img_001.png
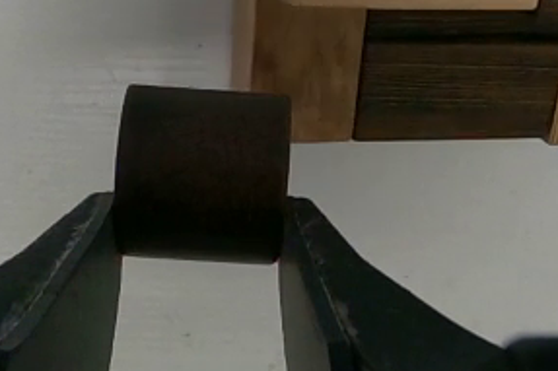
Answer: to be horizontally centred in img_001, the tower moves left.
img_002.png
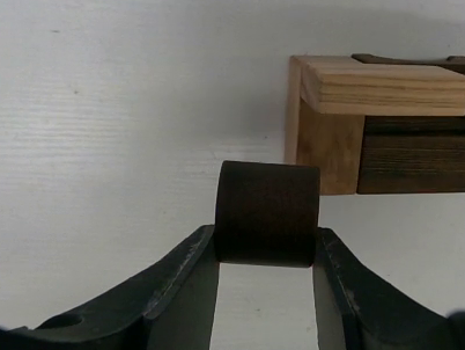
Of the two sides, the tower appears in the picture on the right.
